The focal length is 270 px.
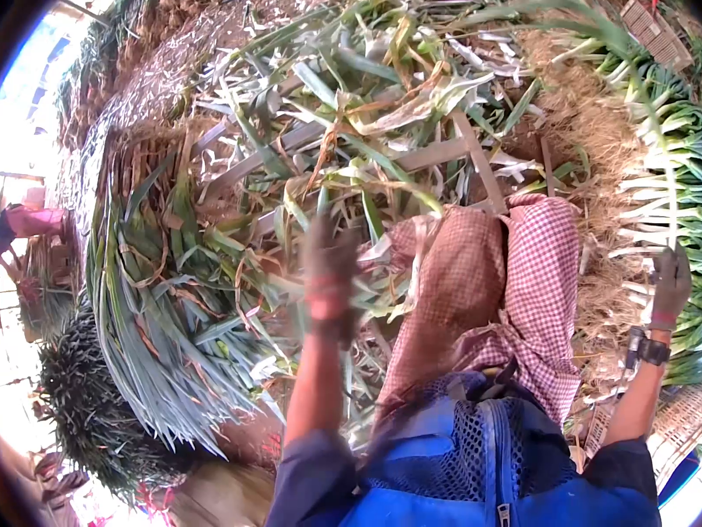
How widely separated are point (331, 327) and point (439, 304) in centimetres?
17.9

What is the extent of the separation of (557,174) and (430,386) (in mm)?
795

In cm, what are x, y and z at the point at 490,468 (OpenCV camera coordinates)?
(11.7, 17.9, 15.9)

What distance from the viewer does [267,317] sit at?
0.78m

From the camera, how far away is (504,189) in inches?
28.57

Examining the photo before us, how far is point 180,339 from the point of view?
1.739 ft

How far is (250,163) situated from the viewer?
603 mm

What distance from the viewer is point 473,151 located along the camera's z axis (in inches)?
18.91

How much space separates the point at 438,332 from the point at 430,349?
0.03 meters

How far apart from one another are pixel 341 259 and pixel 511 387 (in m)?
0.32

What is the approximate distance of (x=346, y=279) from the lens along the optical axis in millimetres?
371

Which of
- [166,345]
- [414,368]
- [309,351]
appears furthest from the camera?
[166,345]

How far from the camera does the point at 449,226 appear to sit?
44.8cm

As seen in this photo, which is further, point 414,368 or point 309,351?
point 414,368

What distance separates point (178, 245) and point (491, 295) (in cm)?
66.5

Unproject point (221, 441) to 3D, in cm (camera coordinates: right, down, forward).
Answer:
(-67.2, 88.2, 101.9)

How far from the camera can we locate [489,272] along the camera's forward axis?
15.63 inches

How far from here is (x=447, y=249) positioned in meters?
0.43

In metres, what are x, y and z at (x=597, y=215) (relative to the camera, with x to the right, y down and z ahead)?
(0.761, -0.157, 0.563)

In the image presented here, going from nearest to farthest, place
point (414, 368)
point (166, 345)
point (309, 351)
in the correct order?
1. point (309, 351)
2. point (414, 368)
3. point (166, 345)

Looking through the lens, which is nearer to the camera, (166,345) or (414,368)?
(414,368)

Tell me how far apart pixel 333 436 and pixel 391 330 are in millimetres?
434
